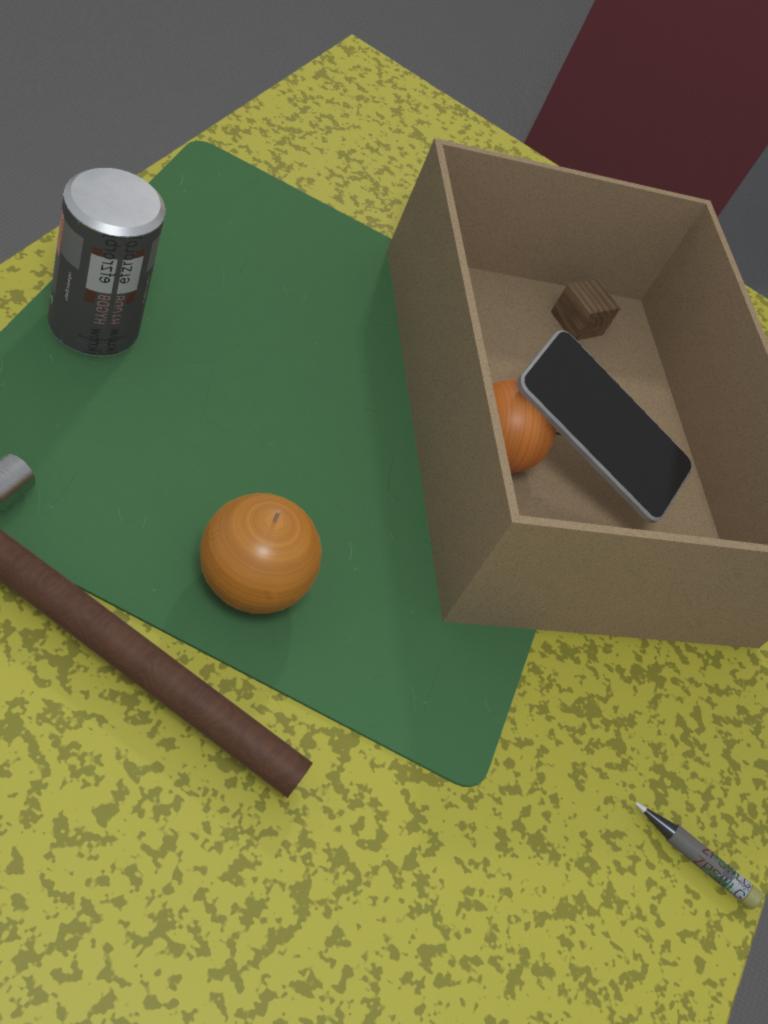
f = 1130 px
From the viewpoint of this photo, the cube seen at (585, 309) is 982 millimetres away.
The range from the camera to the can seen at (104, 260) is 747 millimetres.
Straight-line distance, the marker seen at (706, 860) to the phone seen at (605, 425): 315 millimetres.
